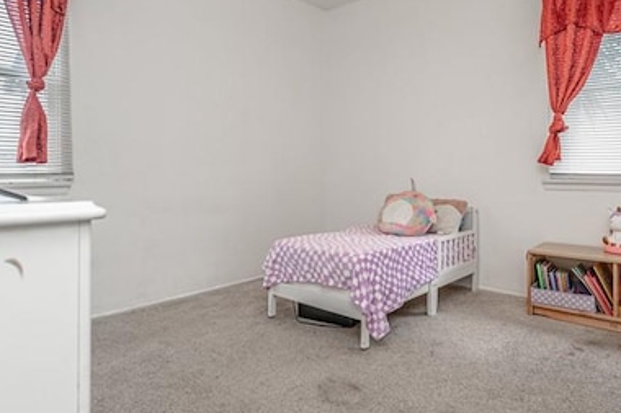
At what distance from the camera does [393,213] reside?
3062 millimetres

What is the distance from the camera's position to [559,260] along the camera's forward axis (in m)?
2.78

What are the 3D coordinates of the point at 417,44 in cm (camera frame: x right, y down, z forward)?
(92, -137, 357)

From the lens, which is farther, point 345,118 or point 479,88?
point 345,118

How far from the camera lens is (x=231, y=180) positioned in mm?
3644

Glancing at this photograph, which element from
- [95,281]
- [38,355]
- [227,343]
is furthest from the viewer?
[95,281]

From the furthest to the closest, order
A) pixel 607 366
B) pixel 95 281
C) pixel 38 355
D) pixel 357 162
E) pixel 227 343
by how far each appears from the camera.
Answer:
pixel 357 162, pixel 95 281, pixel 227 343, pixel 607 366, pixel 38 355

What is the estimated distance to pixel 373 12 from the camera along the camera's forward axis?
387cm

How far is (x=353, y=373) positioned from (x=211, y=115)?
2.27 metres

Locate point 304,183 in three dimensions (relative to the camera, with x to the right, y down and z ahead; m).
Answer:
(-0.03, -0.23, 4.22)

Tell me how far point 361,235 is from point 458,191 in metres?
1.01

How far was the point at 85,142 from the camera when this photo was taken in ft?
9.50

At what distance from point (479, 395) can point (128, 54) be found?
288 centimetres

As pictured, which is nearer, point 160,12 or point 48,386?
point 48,386

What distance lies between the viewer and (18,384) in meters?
0.71

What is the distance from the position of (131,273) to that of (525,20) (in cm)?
323

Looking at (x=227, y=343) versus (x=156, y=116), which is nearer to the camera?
(x=227, y=343)

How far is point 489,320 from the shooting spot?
2.61 m

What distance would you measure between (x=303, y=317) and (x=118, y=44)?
2124 mm

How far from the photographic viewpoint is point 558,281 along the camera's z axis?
2.59 meters

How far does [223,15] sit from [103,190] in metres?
1.62

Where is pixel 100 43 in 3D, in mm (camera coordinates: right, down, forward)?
(-1315, -1051, 2913)

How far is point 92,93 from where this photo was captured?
291 cm
